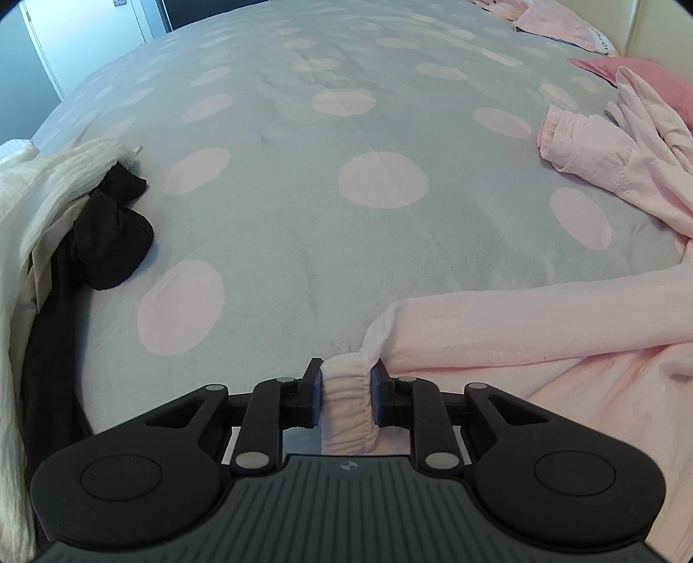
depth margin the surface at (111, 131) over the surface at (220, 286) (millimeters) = 161
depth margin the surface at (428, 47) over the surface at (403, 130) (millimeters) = 140
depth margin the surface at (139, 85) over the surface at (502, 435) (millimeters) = 403
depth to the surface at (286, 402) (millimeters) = 97
